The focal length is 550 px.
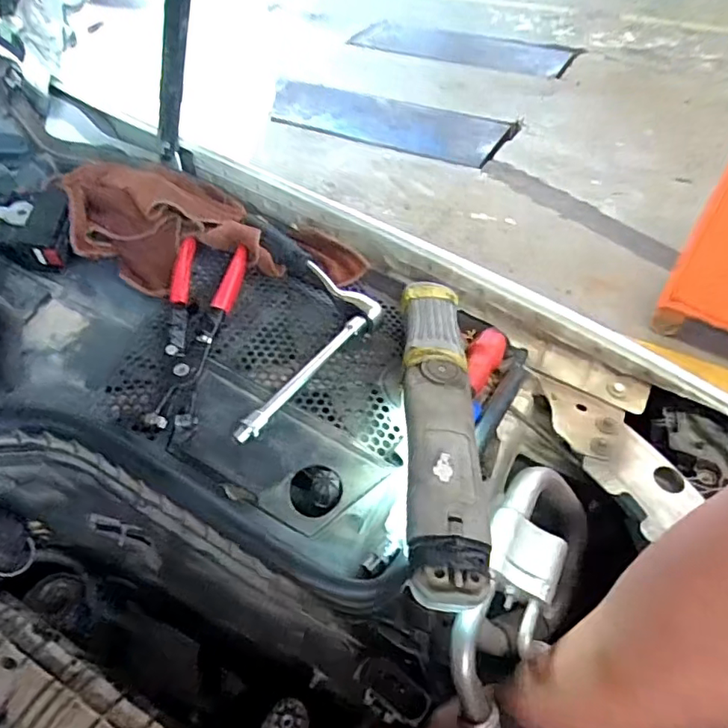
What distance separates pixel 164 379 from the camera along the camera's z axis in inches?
18.00

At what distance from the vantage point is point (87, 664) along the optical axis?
465 mm

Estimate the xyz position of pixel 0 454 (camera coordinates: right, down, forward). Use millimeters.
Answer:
(-282, 70, 425)

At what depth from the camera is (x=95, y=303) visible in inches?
19.93

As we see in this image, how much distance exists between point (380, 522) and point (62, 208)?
1.353 feet

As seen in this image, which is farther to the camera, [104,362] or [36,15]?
[36,15]

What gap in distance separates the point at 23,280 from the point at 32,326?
0.057m

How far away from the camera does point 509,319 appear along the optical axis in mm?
611

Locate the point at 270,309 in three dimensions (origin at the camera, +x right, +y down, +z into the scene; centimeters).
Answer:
(-9.0, -5.2, 52.9)

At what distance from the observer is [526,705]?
15.67 inches

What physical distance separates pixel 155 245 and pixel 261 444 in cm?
24.6

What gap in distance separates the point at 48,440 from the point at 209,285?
0.697ft

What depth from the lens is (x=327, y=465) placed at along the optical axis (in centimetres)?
42.6

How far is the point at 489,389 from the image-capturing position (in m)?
0.524

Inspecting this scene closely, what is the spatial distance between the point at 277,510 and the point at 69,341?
22.9 cm

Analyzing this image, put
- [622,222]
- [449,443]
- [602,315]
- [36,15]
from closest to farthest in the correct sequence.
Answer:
[449,443] < [36,15] < [602,315] < [622,222]

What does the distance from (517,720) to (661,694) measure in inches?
5.06

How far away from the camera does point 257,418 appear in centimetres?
42.7

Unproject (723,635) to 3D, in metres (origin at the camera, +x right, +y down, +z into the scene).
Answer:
(0.189, 0.143, 0.288)

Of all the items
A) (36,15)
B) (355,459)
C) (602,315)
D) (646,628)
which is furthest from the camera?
(602,315)

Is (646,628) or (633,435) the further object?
(633,435)

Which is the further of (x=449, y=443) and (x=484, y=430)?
(x=484, y=430)

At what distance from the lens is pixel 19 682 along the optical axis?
0.454 m
